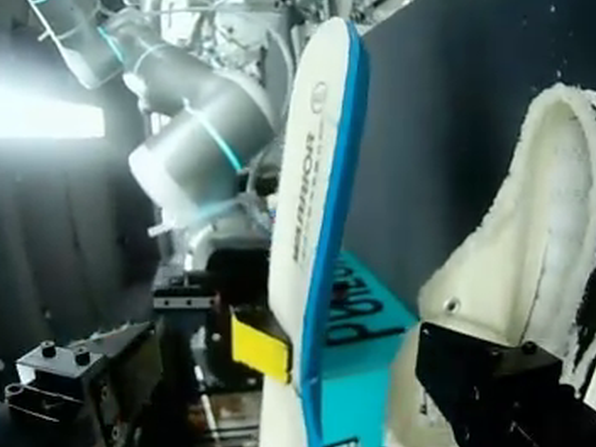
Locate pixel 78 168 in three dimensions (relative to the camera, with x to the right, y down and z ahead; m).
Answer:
(-2.687, -0.652, 3.766)

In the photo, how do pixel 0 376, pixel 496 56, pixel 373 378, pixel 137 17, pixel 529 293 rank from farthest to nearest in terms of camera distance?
1. pixel 0 376
2. pixel 137 17
3. pixel 373 378
4. pixel 496 56
5. pixel 529 293

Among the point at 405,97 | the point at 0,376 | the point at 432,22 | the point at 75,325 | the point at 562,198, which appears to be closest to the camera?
the point at 562,198

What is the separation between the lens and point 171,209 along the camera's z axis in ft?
1.212

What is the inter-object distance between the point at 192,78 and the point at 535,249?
1.297 ft

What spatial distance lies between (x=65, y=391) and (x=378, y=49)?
490 millimetres

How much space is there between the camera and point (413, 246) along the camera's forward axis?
42.1 cm

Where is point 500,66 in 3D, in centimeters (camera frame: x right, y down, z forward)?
(15.3, -11.5, 21.9)

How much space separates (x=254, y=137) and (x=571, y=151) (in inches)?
12.06

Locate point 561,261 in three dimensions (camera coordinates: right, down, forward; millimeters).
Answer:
(161, 25, 175)

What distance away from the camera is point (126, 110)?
483.2cm

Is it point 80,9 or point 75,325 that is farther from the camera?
point 75,325

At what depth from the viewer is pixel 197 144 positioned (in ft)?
1.170

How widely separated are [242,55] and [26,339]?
379.5cm

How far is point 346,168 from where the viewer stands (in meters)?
0.102

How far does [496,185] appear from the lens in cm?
25.2

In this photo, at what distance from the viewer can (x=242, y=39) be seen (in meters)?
3.771

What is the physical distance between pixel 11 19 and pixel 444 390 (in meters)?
3.476

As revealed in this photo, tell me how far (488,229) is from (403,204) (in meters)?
0.259

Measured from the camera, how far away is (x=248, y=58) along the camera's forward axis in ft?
12.411

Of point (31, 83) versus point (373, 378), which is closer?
point (373, 378)

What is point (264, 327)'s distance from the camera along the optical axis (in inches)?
6.30

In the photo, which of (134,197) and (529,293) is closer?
(529,293)
